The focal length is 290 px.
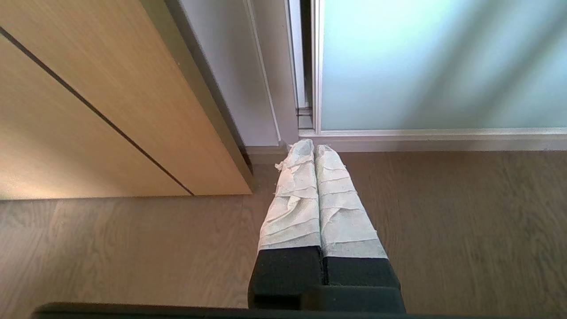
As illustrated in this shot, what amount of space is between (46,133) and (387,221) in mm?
694

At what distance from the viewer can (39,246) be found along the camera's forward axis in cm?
72.6

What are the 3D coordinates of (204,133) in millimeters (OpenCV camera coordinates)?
(-122, -47, 455)

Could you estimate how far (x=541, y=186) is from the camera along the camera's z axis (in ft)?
2.31

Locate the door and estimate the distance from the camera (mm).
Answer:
[421, 66], 520 mm

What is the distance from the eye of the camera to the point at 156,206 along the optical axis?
743 mm

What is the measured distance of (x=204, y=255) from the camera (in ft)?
2.22

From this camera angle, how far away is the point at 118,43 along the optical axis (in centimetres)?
29.6

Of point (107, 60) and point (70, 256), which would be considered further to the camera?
point (70, 256)

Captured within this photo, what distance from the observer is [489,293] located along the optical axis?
61.4 centimetres

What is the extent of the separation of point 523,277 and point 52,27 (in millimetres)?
899

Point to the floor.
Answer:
[465,231]

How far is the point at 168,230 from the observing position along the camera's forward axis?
71.1 cm

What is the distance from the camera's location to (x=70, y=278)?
0.68m

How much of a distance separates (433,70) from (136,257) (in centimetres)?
75.2

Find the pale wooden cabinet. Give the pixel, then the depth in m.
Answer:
(110,111), 0.402 m

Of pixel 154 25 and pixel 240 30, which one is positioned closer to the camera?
pixel 154 25

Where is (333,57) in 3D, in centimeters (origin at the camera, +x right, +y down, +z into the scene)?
(8.8, -18.5, 50.7)

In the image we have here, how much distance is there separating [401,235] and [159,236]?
578 mm

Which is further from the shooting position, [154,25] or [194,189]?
[194,189]
